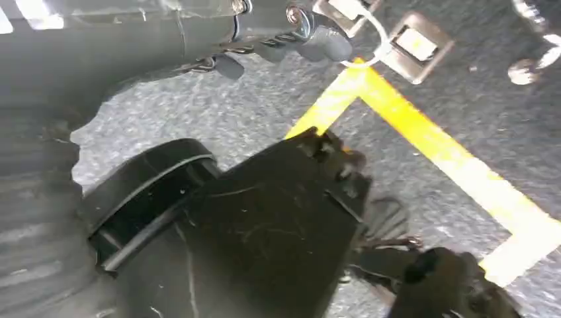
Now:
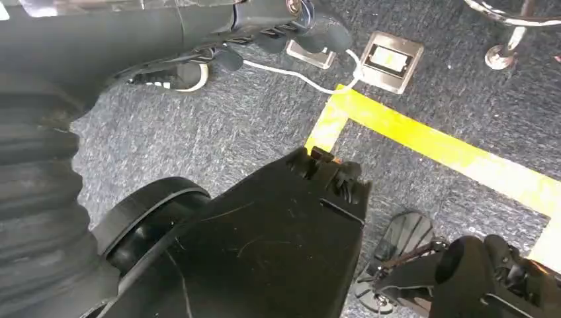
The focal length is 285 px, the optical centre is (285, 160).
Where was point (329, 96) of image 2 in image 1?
[345, 68]
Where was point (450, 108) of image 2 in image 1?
[459, 111]
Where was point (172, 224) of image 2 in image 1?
[183, 194]
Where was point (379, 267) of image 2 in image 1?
hidden
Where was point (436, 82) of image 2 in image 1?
[455, 81]
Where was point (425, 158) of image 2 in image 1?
[420, 153]
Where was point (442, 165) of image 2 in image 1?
[433, 164]
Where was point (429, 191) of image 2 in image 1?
[413, 185]
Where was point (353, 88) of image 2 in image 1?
[371, 66]
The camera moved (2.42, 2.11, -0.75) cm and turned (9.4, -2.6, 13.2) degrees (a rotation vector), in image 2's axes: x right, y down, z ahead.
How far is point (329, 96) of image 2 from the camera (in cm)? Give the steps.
In image 1: (345, 68)
Lens distortion: small
Corrected for the turn = (345, 68) rotated by (-9.4, 2.6, -13.2) degrees = (339, 104)
Parallax in x = 339 - 329 = 10 px
Pixels from centre = 339 - 285 = 54 px
Depth = (focal length * move right - pixels from centre * move ahead) / parallax = (285 * 2.42 - 54 * (-0.75)) / 10 = (689.7 - (-40.5)) / 10 = 730.2 / 10 = 73.0 cm
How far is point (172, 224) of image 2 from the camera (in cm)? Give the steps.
In image 1: (183, 194)
Lens distortion: small
Corrected for the turn = (183, 194) rotated by (-9.4, 2.6, -13.2) degrees = (210, 263)
Parallax in y = 263 - 224 = 39 px
Pixels from centre = 263 - 160 = 103 px
Depth = (focal length * move down - pixels from centre * move ahead) / parallax = (285 * 2.11 - 103 * (-0.75)) / 39 = (601.35 - (-77.25)) / 39 = 678.6 / 39 = 17.4 cm
